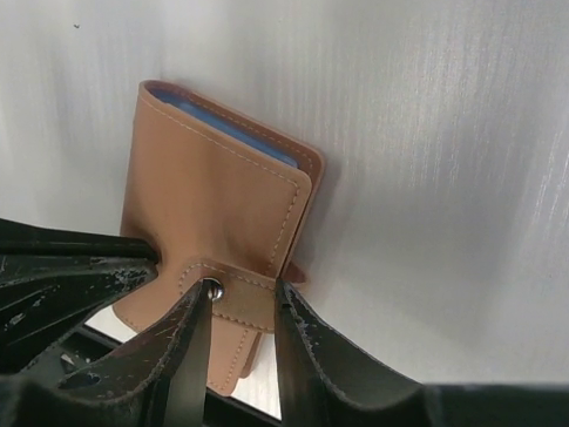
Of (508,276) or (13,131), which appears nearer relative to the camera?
(508,276)

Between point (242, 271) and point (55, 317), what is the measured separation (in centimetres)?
7.8

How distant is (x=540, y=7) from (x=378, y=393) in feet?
0.32

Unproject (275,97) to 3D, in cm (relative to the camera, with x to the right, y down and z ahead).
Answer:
(-0.3, -3.8, 15.2)

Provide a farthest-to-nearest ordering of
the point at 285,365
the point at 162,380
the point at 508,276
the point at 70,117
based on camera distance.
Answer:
the point at 70,117 > the point at 508,276 > the point at 285,365 > the point at 162,380

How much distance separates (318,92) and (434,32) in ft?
0.12

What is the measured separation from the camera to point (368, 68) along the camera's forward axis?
0.13m

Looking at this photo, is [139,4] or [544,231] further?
[139,4]

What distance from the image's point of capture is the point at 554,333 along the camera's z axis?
12.7cm

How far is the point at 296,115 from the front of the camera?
15.0 centimetres

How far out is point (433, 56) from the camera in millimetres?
124

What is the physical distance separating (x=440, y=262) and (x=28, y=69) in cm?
20.6

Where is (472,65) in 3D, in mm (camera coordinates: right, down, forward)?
(47, -38, 120)

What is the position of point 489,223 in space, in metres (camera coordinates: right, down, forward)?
(0.056, 0.003, 0.128)

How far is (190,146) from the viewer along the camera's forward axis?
15.2cm

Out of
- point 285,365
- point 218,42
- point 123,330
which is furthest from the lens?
point 123,330

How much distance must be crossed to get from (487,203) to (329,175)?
0.155ft

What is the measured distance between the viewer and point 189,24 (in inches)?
6.36

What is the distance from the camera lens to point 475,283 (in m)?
0.13

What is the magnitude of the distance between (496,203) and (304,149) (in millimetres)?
58

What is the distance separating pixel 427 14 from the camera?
12.3cm

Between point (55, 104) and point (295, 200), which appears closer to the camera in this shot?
point (295, 200)

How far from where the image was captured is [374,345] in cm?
15.7
